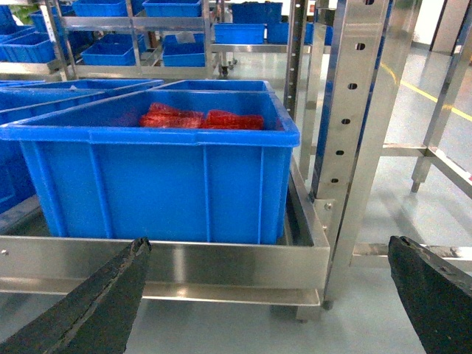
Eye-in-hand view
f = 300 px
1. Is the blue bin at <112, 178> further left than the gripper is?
yes
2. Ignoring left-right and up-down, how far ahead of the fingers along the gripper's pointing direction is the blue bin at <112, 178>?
~9.3 in
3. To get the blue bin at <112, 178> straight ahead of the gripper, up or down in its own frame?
down
